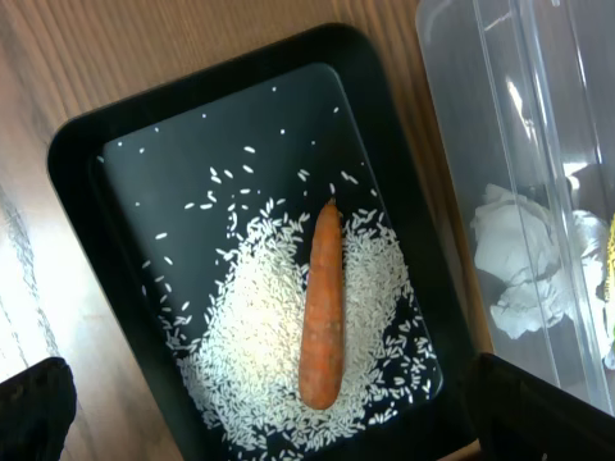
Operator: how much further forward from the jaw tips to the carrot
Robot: 13.4 centimetres.
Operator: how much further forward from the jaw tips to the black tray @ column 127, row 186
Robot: 17.0 centimetres.
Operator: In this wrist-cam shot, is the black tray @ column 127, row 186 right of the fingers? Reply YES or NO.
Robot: NO.
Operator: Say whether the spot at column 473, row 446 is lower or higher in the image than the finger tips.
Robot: Lower.
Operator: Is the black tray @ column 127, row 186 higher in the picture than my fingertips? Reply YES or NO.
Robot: YES.
